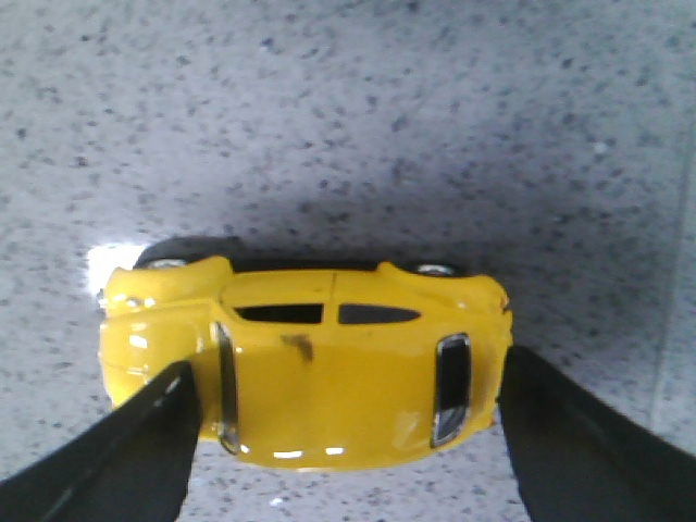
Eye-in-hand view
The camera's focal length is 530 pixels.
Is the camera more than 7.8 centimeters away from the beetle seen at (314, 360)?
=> Yes.
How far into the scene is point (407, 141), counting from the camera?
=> Along the camera's viewing axis, point (407, 141) is 14.0 centimeters out.
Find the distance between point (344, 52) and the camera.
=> The camera depth at point (344, 52) is 13.5 centimeters.
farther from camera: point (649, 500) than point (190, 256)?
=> No.
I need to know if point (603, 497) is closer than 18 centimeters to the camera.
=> Yes.
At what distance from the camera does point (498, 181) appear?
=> From the lens, point (498, 181) is about 14.2 centimeters away.
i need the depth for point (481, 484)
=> The distance between the lens and point (481, 484) is 16.2 centimeters.
